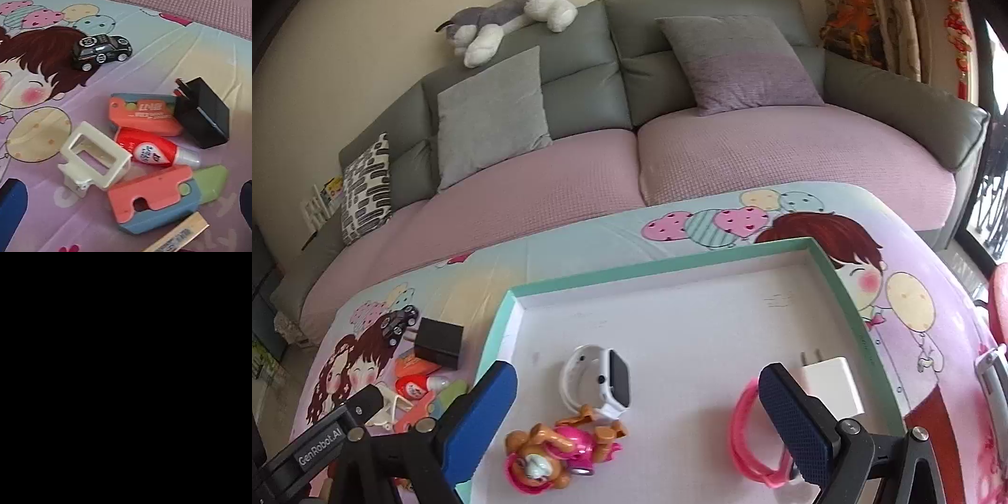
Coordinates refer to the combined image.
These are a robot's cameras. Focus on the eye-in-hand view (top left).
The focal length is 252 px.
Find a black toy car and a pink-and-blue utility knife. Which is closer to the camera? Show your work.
Black toy car: pixel (101, 51), depth ≈ 27.5 cm
Pink-and-blue utility knife: pixel (154, 196), depth ≈ 18.0 cm
Compare the depths: 18.0 < 27.5
Closer: pink-and-blue utility knife
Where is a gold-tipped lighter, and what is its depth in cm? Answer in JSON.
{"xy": [160, 250], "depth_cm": 15.4}
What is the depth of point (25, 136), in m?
0.229
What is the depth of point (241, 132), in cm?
23.6
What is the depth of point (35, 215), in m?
0.180
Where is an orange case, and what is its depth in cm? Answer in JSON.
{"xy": [142, 110], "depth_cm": 22.7}
